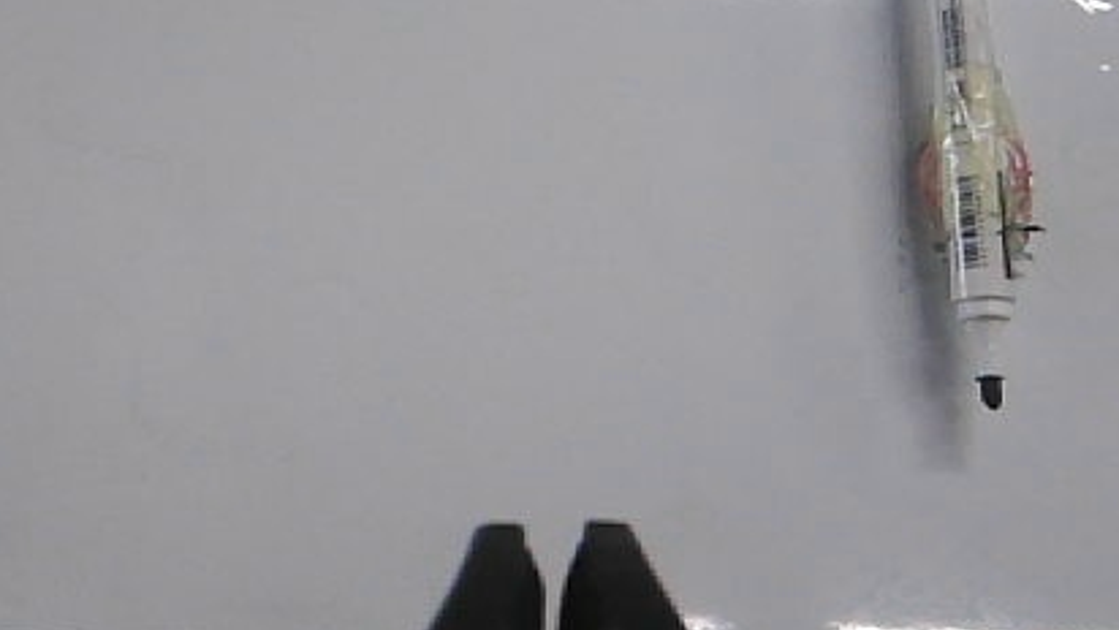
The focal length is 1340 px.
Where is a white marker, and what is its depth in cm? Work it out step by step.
Position in the image: (973, 164)
Endpoints: (926, 156), (1023, 144)
Size in the image = sqrt((1023 - 926)^2 + (156 - 144)^2) = 98 px
Actual size ≈ 2.4 cm
Distance = focal length * actual size / size in the image = 1340 * 2.4 / 98 = 32.8 cm
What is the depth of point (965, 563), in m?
0.327
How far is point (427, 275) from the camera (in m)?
0.350
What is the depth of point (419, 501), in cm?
33.2
